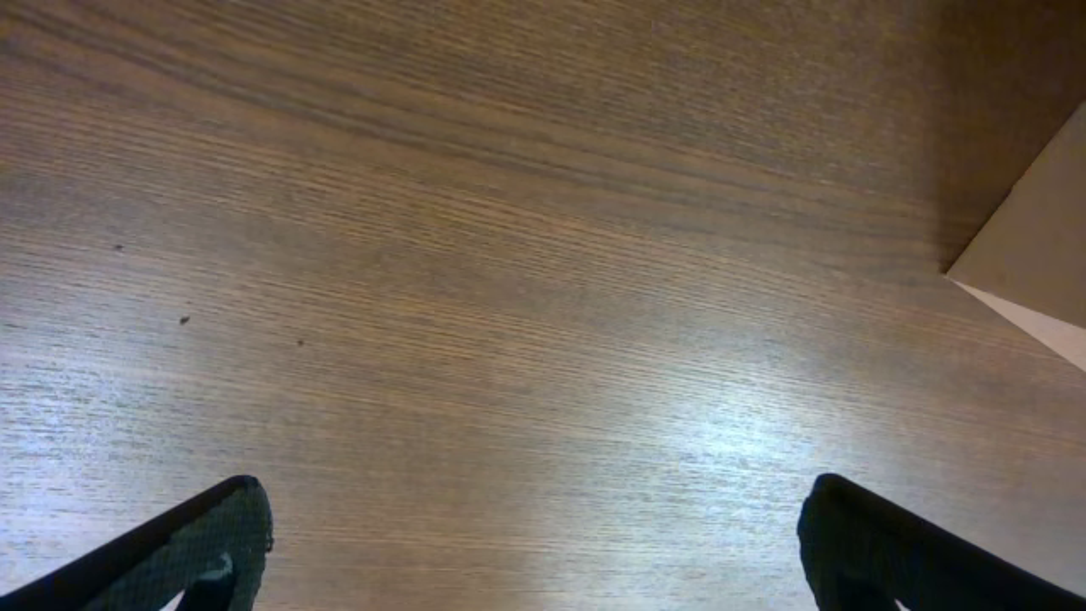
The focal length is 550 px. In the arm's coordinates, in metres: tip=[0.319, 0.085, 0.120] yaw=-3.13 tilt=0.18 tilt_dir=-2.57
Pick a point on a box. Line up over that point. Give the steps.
Box: pixel (1020, 269)
Where the gripper would land: (492, 275)
Error right in the picture ≈ 0.220 m
Error up in the picture ≈ 0.000 m
Picture right, in the arm's axes = (cos(yaw), sin(yaw)) = (cos(-3.13), sin(-3.13)) = (-1.000, -0.012)
Picture up, in the arm's axes = (-sin(yaw), cos(yaw)) = (0.012, -1.000)
Move = error right × picture right + error up × picture up = 0.220 × (-1.000, -0.012) + 0.000 × (0.012, -1.000) = (-0.220, -0.003) m
Goal = tip + move = (0.319, 0.085) + (-0.220, -0.003) = (0.099, 0.082) m
Length of the move = √((-0.220)² + (-0.003)²) = 0.220 m
Already lined up (within 0.02 m)? 0.220 ≥ 0.02, so no
